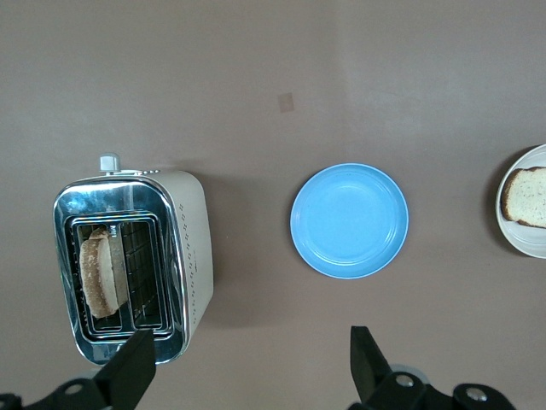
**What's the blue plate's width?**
The span of the blue plate from edge to edge is 19.9 cm.

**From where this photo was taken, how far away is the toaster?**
Relative to the camera, the toaster sits at a depth of 39.4 cm.

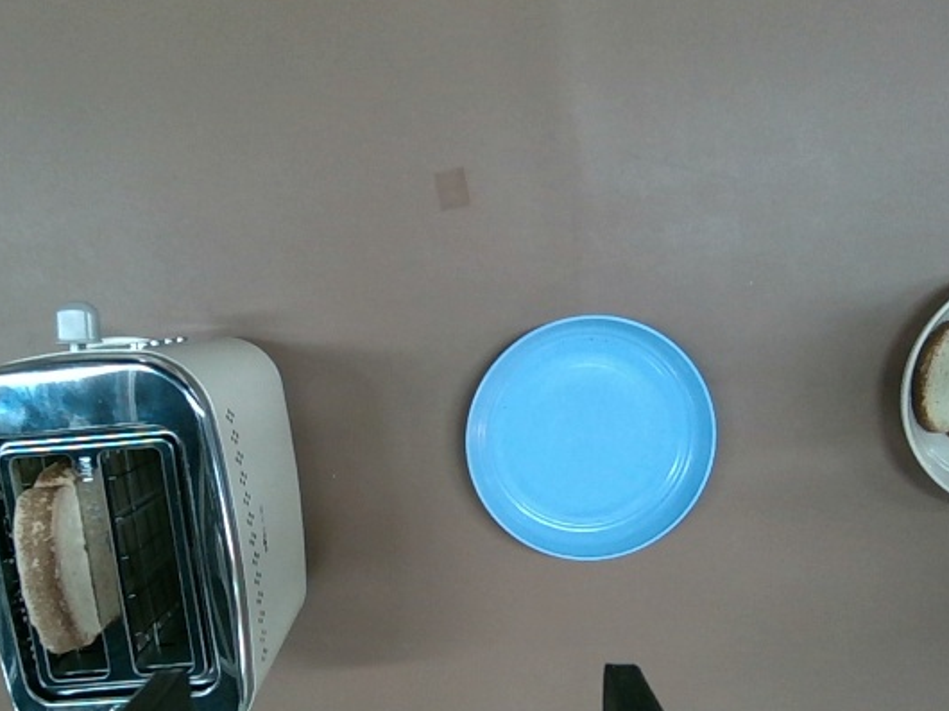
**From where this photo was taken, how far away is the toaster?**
Relative to the camera, the toaster sits at a depth of 39.0 cm.

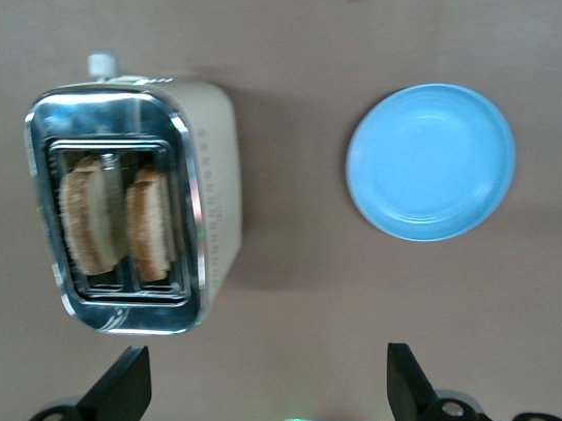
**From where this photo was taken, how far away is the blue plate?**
Relative to the camera, the blue plate sits at a depth of 50.7 cm.

